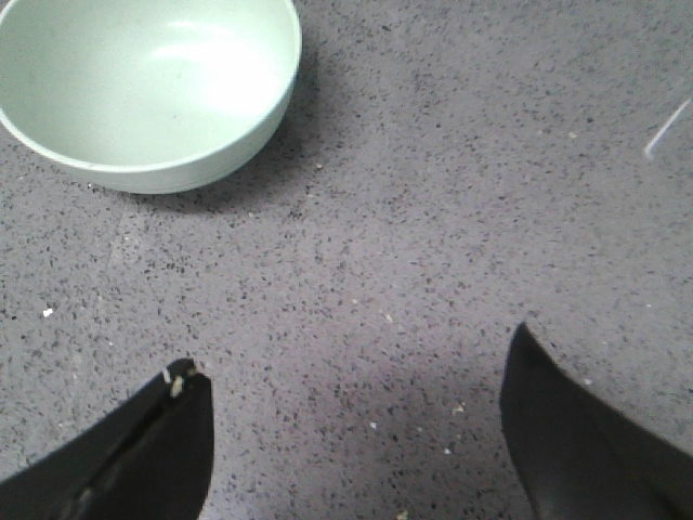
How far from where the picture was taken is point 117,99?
285 mm

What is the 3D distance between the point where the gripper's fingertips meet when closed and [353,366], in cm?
11.1

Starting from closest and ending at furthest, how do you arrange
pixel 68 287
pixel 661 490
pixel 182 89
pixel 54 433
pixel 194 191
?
pixel 661 490 → pixel 54 433 → pixel 68 287 → pixel 194 191 → pixel 182 89

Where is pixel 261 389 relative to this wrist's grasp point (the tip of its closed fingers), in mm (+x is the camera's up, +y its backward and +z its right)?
(-27, -105, -38)

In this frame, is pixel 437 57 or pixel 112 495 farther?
pixel 437 57

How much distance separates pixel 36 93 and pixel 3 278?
8.7 centimetres

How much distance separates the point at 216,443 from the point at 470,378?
108mm

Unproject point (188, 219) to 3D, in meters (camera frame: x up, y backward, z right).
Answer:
(0.014, -0.256, -0.078)

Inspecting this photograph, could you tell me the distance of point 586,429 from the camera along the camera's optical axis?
0.081 metres

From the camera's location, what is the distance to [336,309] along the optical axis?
237mm

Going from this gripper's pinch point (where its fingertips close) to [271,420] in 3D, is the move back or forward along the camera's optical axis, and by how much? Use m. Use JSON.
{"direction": "forward", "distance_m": 0.100}

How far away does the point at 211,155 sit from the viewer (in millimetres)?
210

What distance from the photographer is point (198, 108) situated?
28.5 cm

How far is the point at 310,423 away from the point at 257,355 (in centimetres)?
3.6

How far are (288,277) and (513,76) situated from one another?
6.65 inches

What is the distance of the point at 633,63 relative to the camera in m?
0.300

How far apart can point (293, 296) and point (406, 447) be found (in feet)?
0.262

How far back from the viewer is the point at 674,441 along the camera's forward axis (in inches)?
8.48

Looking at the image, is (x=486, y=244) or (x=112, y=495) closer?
(x=112, y=495)

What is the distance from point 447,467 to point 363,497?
1.38 inches

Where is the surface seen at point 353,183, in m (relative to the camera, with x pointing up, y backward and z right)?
(0.033, -0.265, 0.002)

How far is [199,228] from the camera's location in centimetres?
25.4

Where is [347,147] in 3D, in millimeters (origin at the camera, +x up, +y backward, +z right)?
(52, -274, -2)

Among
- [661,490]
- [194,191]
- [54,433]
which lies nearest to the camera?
[661,490]

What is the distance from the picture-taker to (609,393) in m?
0.223

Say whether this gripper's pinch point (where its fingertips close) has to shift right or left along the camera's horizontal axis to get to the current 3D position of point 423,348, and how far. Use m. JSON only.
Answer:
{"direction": "right", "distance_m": 0.031}

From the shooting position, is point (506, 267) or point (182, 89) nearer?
point (506, 267)
